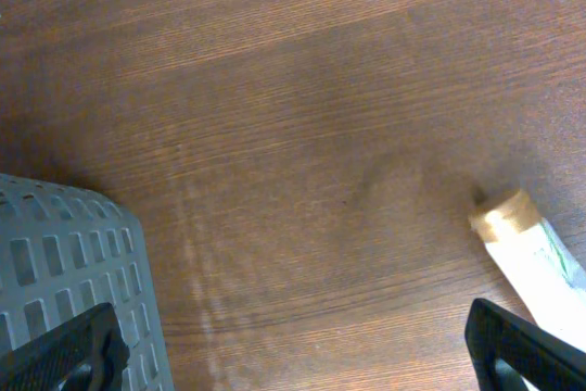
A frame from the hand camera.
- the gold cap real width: 0.034 metres
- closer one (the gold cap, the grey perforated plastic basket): the grey perforated plastic basket
